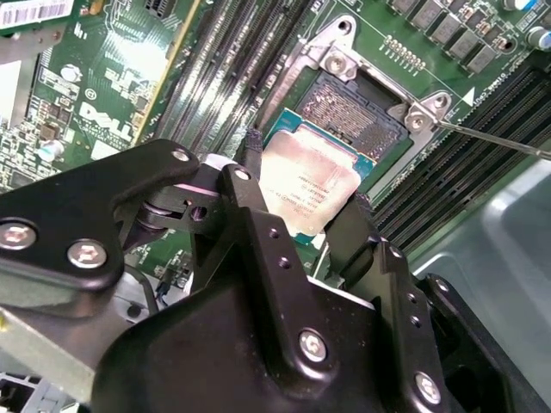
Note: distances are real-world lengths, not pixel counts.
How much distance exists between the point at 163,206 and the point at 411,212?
14.1 cm

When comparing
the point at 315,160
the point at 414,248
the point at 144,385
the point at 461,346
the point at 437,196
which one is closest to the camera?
the point at 144,385

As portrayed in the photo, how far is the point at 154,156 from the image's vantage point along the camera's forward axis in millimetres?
97

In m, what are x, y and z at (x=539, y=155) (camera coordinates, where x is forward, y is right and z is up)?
(0.113, 0.089, 0.017)

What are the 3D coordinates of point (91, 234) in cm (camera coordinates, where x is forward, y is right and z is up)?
(6.5, -3.5, -0.6)

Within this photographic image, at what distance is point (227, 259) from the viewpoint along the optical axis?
0.297 feet

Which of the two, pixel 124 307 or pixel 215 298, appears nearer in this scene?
pixel 215 298

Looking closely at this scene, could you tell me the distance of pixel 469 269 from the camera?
0.579ft

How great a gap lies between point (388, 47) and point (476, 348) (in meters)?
0.118

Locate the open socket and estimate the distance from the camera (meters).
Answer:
[356, 111], 0.158 meters

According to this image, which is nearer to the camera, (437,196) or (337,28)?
(337,28)

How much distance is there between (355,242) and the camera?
13.2cm

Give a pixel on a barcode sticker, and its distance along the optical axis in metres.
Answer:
(34,14), 0.100 metres

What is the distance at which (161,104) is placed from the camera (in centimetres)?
15.9

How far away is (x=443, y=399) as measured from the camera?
6.6cm

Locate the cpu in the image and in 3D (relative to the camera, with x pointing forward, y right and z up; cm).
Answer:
[311,176], at (14.2, 1.5, 1.2)

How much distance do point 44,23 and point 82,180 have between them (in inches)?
2.72

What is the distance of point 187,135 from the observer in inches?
6.61

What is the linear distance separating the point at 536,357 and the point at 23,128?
0.836 ft

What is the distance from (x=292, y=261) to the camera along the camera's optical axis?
0.080 metres
